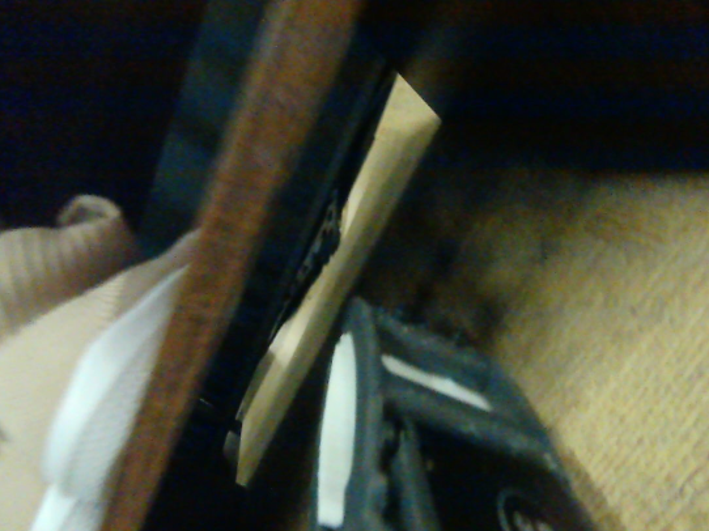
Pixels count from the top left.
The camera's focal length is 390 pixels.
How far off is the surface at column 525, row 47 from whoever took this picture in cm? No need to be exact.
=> 14 centimeters.
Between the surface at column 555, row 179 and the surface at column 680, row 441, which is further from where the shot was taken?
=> The surface at column 555, row 179.
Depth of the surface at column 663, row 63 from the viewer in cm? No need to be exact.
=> 11 centimeters.
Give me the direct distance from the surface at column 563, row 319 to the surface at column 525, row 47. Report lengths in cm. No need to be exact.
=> 10 centimeters.
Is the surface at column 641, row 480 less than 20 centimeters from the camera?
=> Yes.
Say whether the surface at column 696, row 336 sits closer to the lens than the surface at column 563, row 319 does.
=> Yes.
